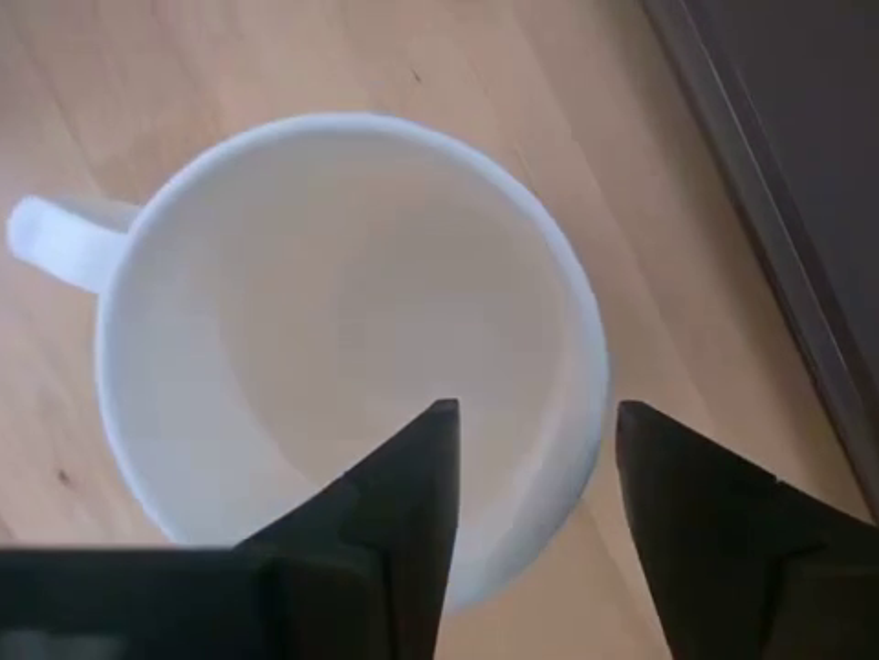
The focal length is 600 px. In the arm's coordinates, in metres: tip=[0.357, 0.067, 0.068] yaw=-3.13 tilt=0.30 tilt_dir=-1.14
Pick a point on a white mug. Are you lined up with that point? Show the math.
White mug: at (356, 349)
Going straight down, the gripper lands at: (540, 428)
Error right in the picture ≈ -0.057 m
Error up in the picture ≈ 0.006 m
Picture right, in the arm's axes = (cos(yaw), sin(yaw)) = (cos(-3.13), sin(-3.13)) = (-1.000, -0.012)
Picture up, in the arm's axes = (-sin(yaw), cos(yaw)) = (0.012, -1.000)
Move = error right × picture right + error up × picture up = -0.057 × (-1.000, -0.012) + 0.006 × (0.012, -1.000) = (0.057, -0.005) m
Goal = tip + move = (0.357, 0.067) + (0.057, -0.005) = (0.414, 0.062) m
Distance to move = √(0.057² + (-0.005)²) = 0.057 m
Lined up (within 0.02 m)? 0.057 ≥ 0.02, so no
